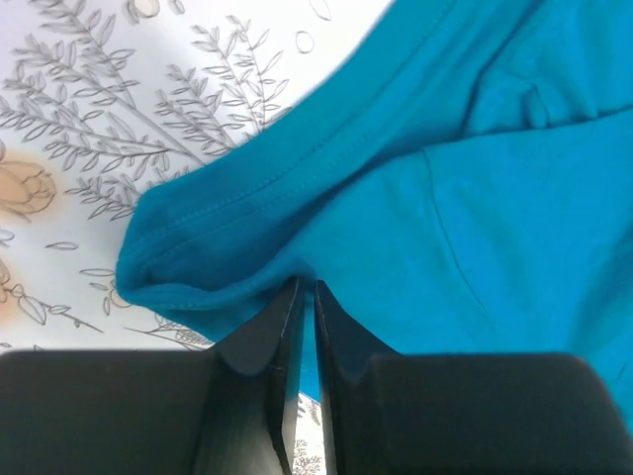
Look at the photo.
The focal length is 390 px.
Q1. Determine the axial distance between the fingertips and the teal cloth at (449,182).
[A] 0.004 meters
[B] 0.008 meters
[C] 0.015 meters
[D] 0.027 meters
A1. D

Q2. lateral offset of the teal cloth from the gripper fingers?
[A] right: 0.054 meters
[B] left: 0.054 meters
A2. A

